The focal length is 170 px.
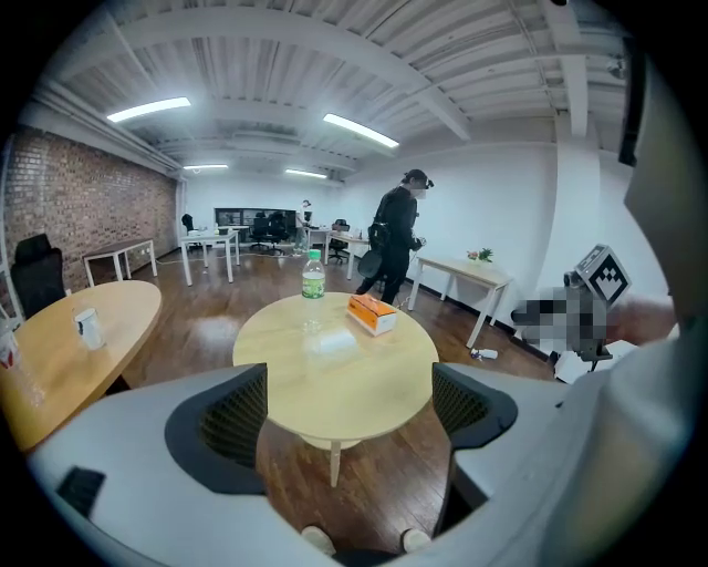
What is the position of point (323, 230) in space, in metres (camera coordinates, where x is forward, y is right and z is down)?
(5.505, -1.065, -1.751)

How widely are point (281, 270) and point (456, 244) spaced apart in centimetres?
331.4

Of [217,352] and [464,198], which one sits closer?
[217,352]

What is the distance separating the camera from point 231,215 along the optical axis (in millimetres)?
4794

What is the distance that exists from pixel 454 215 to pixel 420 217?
2.339ft

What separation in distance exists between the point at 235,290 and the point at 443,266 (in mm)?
2813

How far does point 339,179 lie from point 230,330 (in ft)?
19.880

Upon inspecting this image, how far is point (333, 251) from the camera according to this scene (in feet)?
17.038

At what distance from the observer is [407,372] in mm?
372

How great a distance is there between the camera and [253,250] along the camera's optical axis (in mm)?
4685

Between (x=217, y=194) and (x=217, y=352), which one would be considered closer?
(x=217, y=352)

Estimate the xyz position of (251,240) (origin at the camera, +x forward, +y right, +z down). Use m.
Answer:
(5.297, -3.651, -1.469)

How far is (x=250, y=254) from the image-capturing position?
14.022ft

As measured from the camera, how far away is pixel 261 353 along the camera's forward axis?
0.369 metres

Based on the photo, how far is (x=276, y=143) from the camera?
2756 mm

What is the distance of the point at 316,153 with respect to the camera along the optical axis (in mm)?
3840

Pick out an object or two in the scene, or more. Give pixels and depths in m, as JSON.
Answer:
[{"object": "bottle", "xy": [314, 275], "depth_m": 0.420}, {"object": "box", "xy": [371, 315], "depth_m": 0.494}]

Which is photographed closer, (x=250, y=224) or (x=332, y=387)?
(x=332, y=387)
